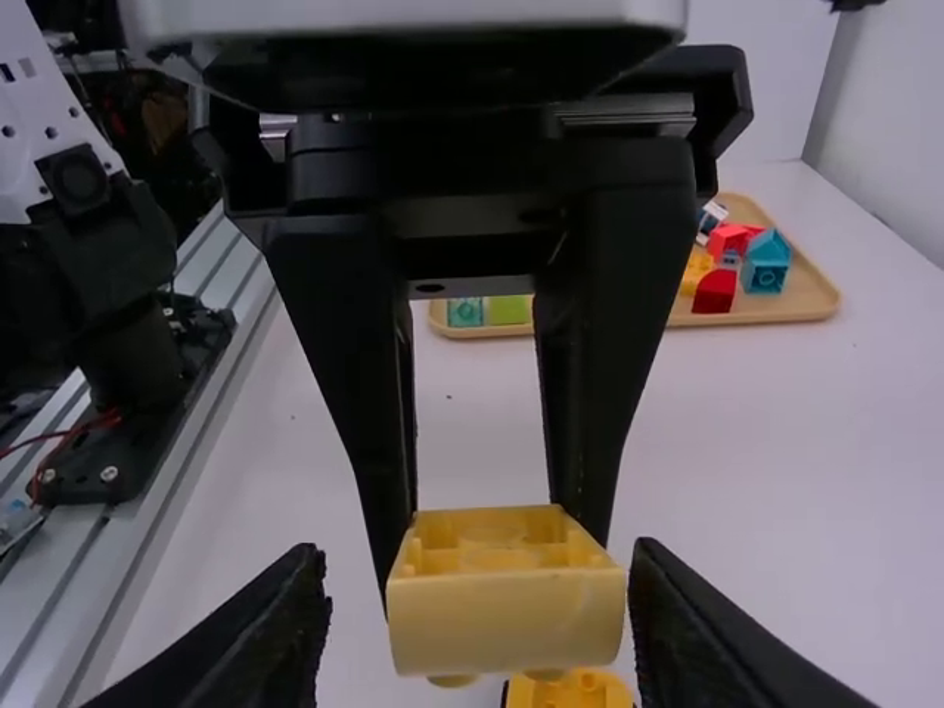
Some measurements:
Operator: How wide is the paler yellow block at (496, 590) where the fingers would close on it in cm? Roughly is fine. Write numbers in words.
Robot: three centimetres
